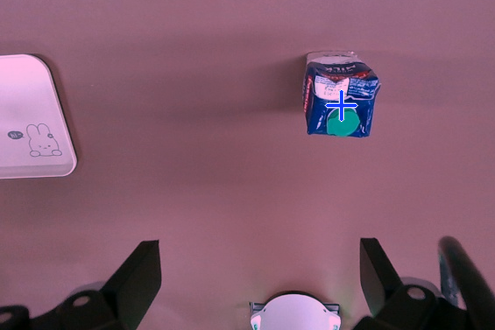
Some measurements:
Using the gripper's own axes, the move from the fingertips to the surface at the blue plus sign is 2.8 inches to the right, 2.2 inches up and 7.2 inches forward.
